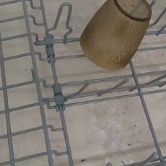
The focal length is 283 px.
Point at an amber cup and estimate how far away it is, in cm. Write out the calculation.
Position in the image: (114, 30)
Opposite edges: (94, 15), (140, 44)
Size in the image = √((140 - 94)² + (44 - 15)²) = 54 px
Physical size ≈ 6.6 cm
Depth = focal length × physical size / size in the image = 283 × 6.6 / 54 = 34.6 cm
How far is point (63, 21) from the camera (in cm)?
45.2
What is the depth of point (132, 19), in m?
0.313
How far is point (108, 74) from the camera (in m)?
0.420
